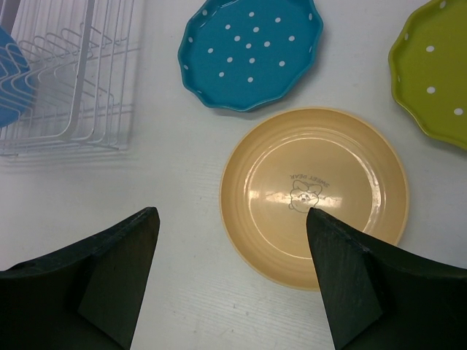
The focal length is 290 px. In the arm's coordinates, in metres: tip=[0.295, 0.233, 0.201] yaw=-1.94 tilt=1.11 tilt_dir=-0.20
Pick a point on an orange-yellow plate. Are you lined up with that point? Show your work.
Orange-yellow plate: pixel (307, 158)
Spot straight below the gripper: (290, 227)
Offset right in the image ~ 0.024 m
Offset up in the image ~ 0.078 m
Image right, in the arm's axes = (cos(yaw), sin(yaw)) = (cos(-1.94), sin(-1.94)) = (-0.361, -0.933)
Image up, in the arm's axes = (-sin(yaw), cos(yaw)) = (0.933, -0.361)
Move = offset right * image right + offset up * image up = 0.024 * (-0.361, -0.933) + 0.078 * (0.933, -0.361) = (0.064, -0.051) m
Target = tip + move = (0.295, 0.233) + (0.064, -0.051) = (0.359, 0.182) m
Distance to move = sqrt(0.064**2 + (-0.051)**2) = 0.082 m
Lined up (within 0.02 m)? 0.082 >= 0.02, so no
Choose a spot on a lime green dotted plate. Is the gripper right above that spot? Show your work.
Lime green dotted plate: pixel (428, 52)
Spot straight below the gripper: (290, 227)
Offset right in the image ~ 0.161 m
Offset up in the image ~ 0.182 m
Image right, in the arm's axes = (cos(yaw), sin(yaw)) = (cos(-1.94), sin(-1.94)) = (-0.361, -0.933)
Image up, in the arm's axes = (-sin(yaw), cos(yaw)) = (0.933, -0.361)
Move = offset right * image right + offset up * image up = 0.161 * (-0.361, -0.933) + 0.182 * (0.933, -0.361) = (0.112, -0.216) m
Target = tip + move = (0.295, 0.233) + (0.112, -0.216) = (0.407, 0.017) m
Distance to move = sqrt(0.112**2 + (-0.216)**2) = 0.243 m
Lined up (within 0.02 m)? 0.243 >= 0.02, so no
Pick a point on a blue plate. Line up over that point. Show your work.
Blue plate: pixel (245, 51)
Spot straight below the gripper: (290, 227)
Offset right in the image ~ -0.046 m
Offset up in the image ~ 0.234 m
Image right, in the arm's axes = (cos(yaw), sin(yaw)) = (cos(-1.94), sin(-1.94)) = (-0.361, -0.933)
Image up, in the arm's axes = (-sin(yaw), cos(yaw)) = (0.933, -0.361)
Move = offset right * image right + offset up * image up = -0.046 * (-0.361, -0.933) + 0.234 * (0.933, -0.361) = (0.235, -0.042) m
Target = tip + move = (0.295, 0.233) + (0.235, -0.042) = (0.530, 0.191) m
Distance to move = sqrt(0.235**2 + (-0.042)**2) = 0.239 m
Lined up before moving (within 0.02 m)? 0.239 >= 0.02, so no
